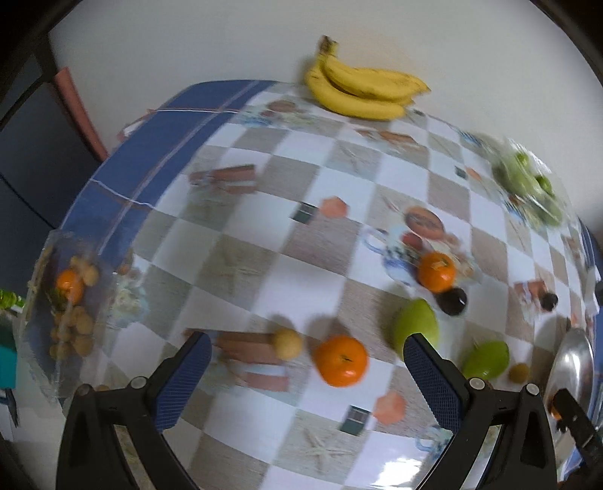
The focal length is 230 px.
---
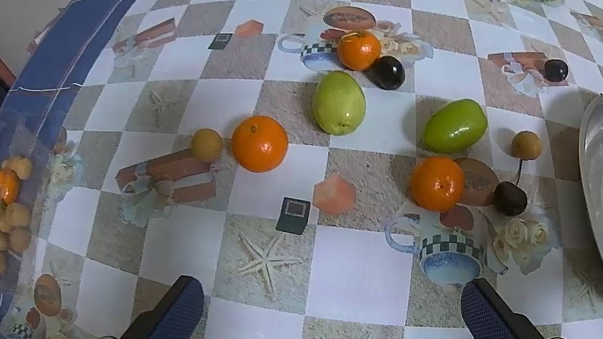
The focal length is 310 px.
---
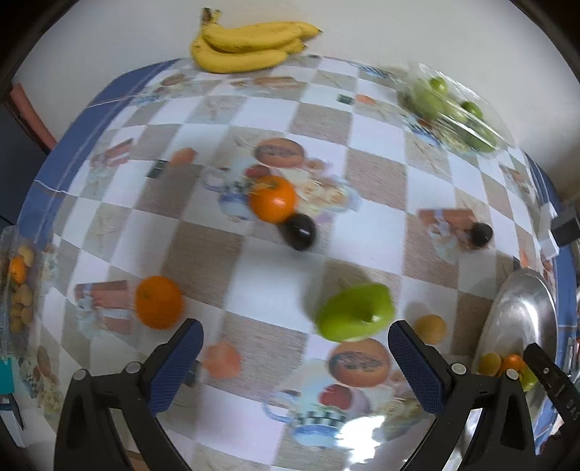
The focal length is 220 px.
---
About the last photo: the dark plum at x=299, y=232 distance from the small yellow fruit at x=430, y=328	0.123 m.
